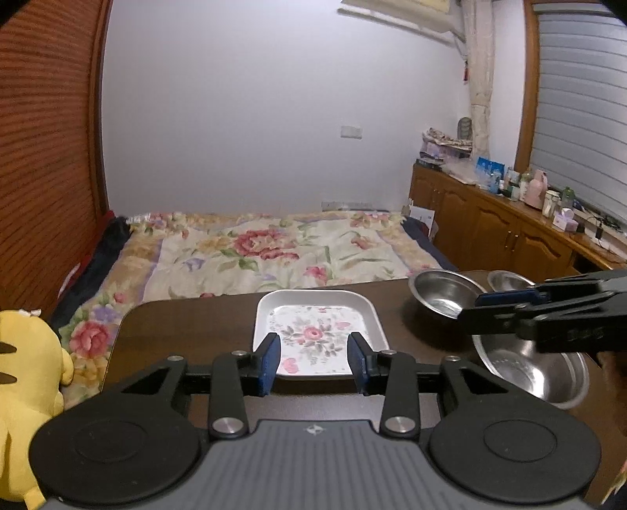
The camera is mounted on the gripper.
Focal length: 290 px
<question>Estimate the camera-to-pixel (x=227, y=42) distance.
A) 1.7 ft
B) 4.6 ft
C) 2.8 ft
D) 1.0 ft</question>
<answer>B)</answer>
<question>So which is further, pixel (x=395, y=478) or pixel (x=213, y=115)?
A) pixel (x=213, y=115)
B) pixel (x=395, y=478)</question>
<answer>A)</answer>
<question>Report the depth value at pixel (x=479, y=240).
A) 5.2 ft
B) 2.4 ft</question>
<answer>A)</answer>
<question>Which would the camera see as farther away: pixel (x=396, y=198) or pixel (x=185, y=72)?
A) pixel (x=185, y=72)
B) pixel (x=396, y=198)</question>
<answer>B)</answer>
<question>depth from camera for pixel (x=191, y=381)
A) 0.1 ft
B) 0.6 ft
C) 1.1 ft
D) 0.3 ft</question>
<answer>D)</answer>
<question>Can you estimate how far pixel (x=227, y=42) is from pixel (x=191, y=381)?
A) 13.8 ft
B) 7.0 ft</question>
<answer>B)</answer>
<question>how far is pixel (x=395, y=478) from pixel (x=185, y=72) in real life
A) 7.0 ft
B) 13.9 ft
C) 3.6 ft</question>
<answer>A)</answer>
